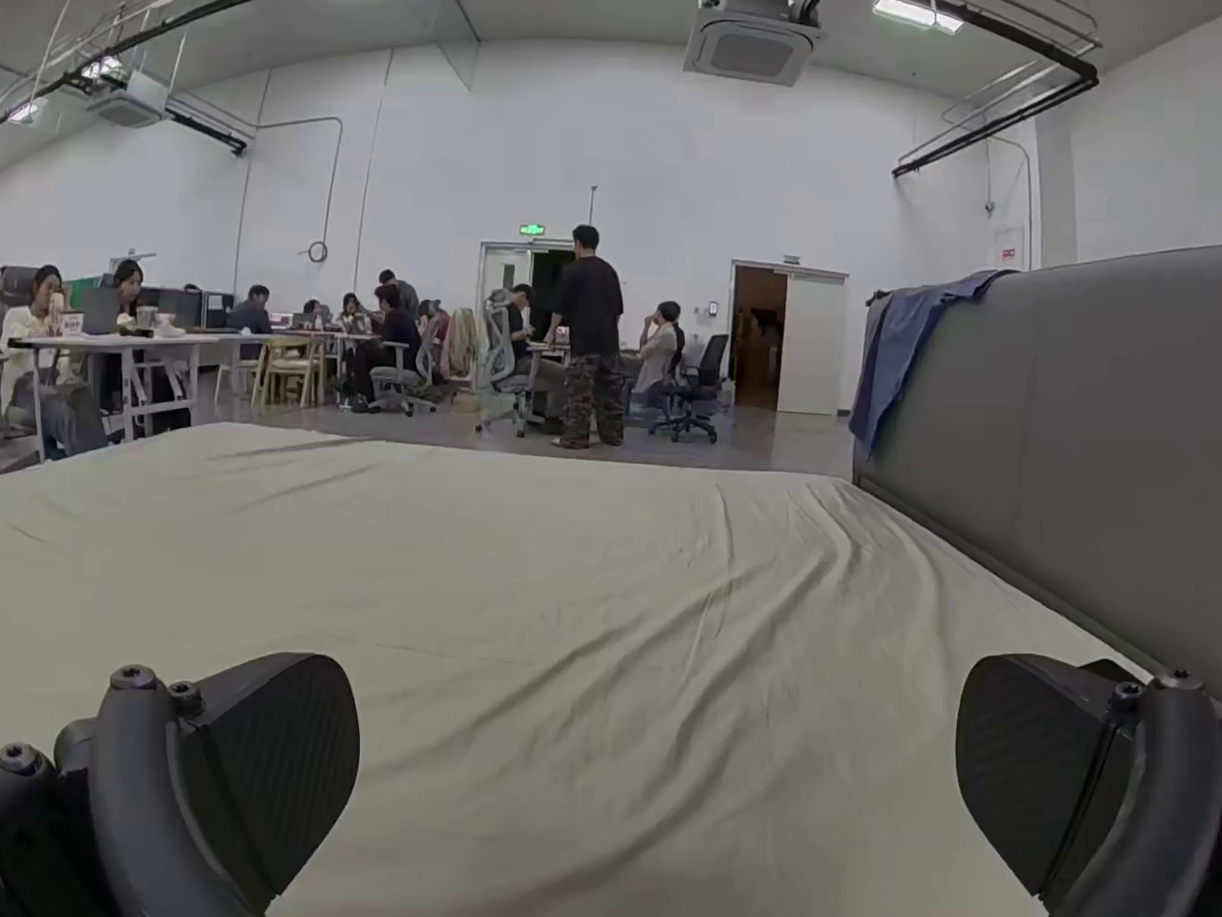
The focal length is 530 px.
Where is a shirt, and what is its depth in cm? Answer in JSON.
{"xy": [589, 302], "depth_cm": 387.3}
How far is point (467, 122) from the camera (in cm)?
683.6
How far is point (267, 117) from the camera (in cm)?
655.6
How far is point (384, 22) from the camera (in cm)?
581.0
